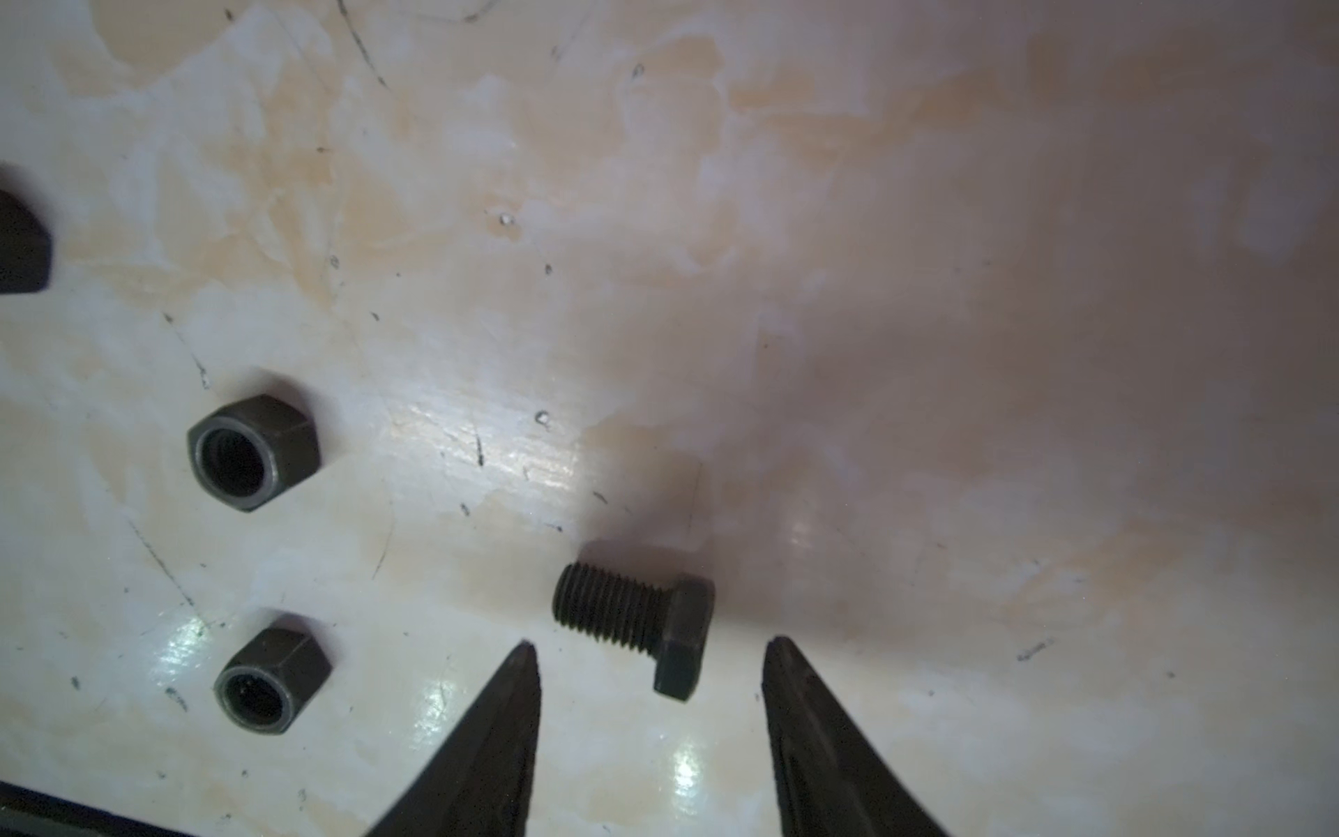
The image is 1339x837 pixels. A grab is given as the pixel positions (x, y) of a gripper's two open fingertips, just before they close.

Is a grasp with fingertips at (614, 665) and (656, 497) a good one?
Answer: Yes

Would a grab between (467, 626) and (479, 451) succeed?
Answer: No

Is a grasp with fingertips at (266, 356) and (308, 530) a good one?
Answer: Yes

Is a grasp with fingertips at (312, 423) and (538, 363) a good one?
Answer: No

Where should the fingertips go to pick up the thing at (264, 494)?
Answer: [[218, 355], [319, 532]]

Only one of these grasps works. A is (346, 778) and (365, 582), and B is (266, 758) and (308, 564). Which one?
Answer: B

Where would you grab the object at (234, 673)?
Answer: [[218, 609], [349, 724]]

